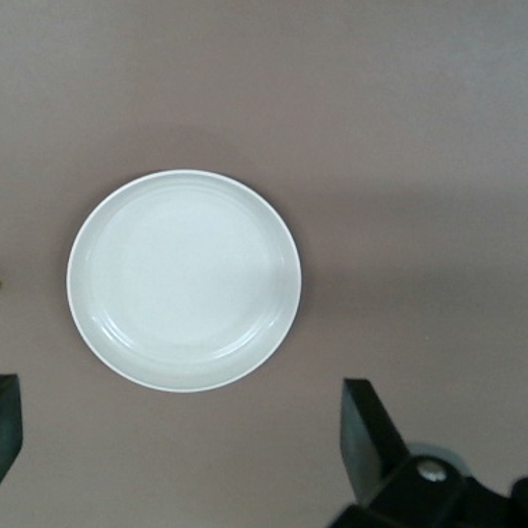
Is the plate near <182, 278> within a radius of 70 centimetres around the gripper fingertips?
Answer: yes
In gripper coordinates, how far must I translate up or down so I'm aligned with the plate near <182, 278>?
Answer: 5.3 centimetres down
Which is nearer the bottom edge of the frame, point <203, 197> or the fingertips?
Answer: the fingertips
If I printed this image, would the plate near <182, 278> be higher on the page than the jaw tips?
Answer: yes
